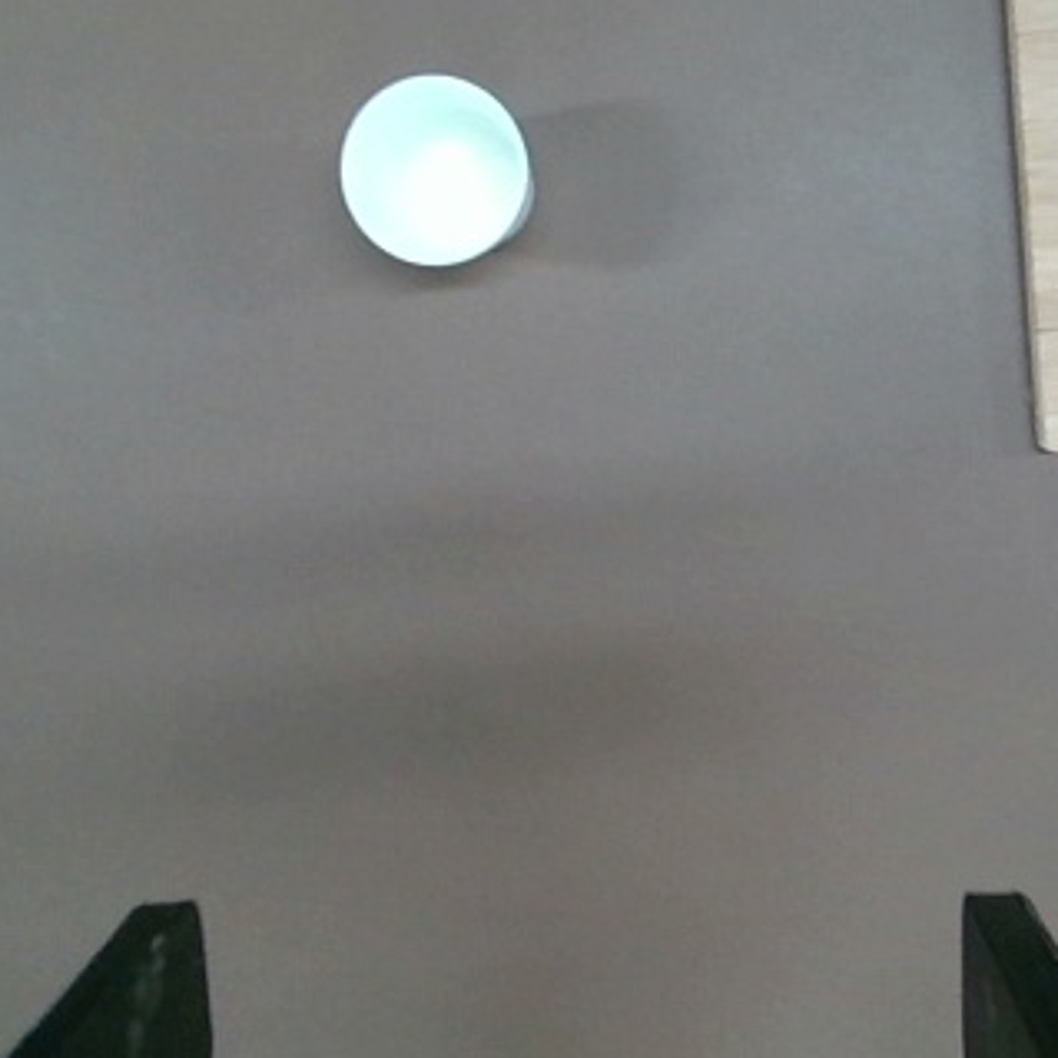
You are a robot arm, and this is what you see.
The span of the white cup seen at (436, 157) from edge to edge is 3 in.
